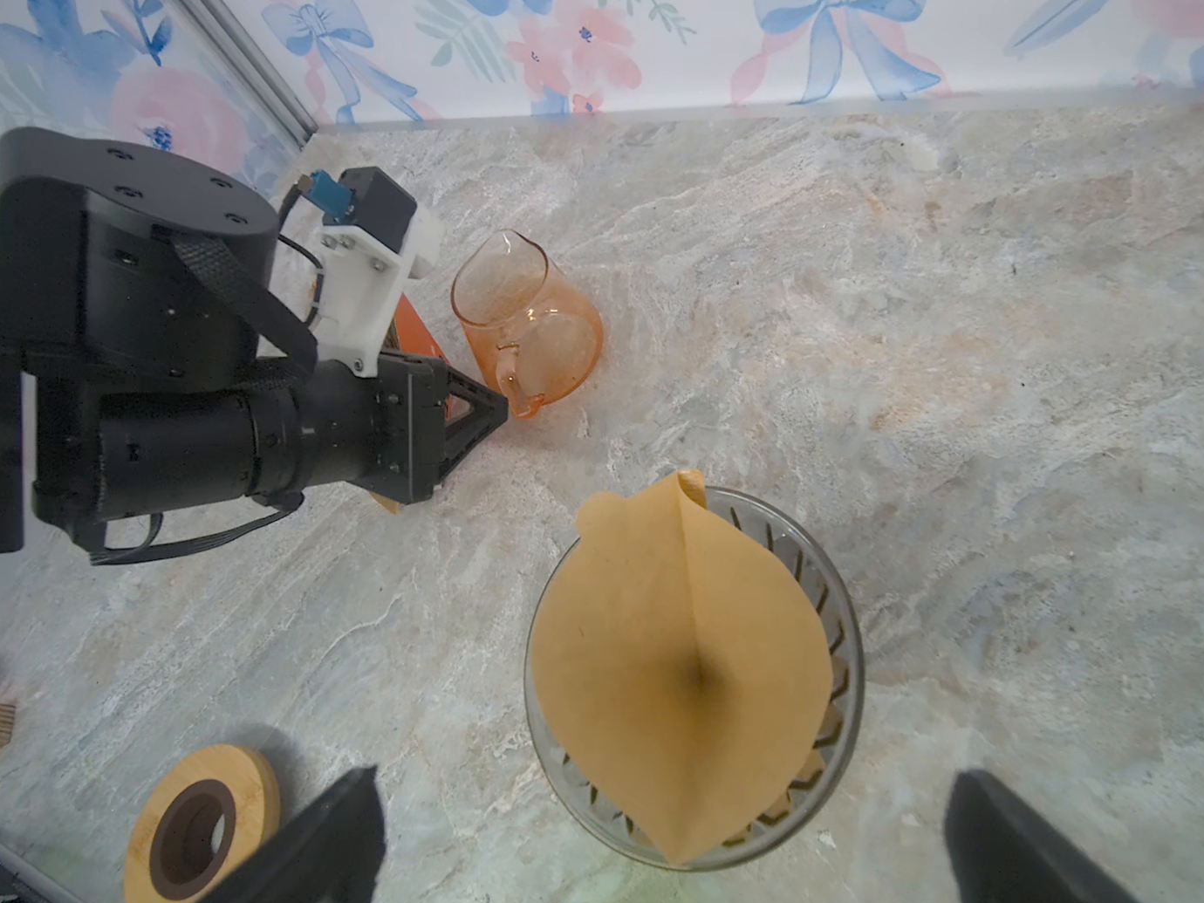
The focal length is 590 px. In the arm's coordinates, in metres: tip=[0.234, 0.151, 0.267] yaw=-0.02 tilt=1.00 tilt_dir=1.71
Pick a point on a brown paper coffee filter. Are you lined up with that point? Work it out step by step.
Brown paper coffee filter: pixel (670, 669)
Where the gripper would land if it went straight down: (735, 807)
Offset right in the image: about -0.031 m
Offset up in the image: about 0.047 m
Image right, in the arm's axes = (cos(yaw), sin(yaw)) = (cos(-0.02), sin(-0.02)) = (1.000, -0.020)
Image up, in the arm's axes = (-sin(yaw), cos(yaw)) = (0.020, 1.000)
Move = offset right * image right + offset up * image up = -0.031 * (1.000, -0.020) + 0.047 * (0.020, 1.000) = (-0.030, 0.048) m
New position = tip + move = (0.234, 0.151) + (-0.030, 0.048) = (0.204, 0.199) m
Distance to move = sqrt((-0.030)^2 + 0.048^2) = 0.057 m
Lined up (within 0.02 m)? 0.057 >= 0.02, so no
